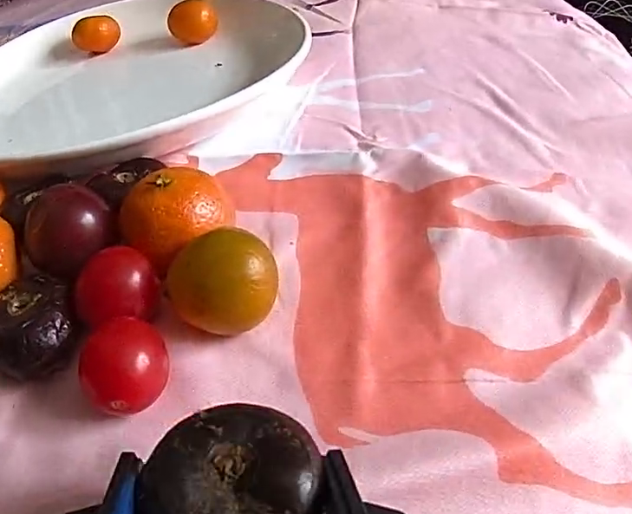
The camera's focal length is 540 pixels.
Query: Camera distance of point (33, 268)? Round it.
Result: 19 centimeters
Query: Who's farther from the camera here, point (272, 341) or point (100, 406)?
Result: point (272, 341)
Query: Can you tell how far point (393, 131) is from the camera? Round it.
Result: 28 centimeters
Query: How far from the camera would you say point (166, 55) is? Round it.
Result: 36 centimeters
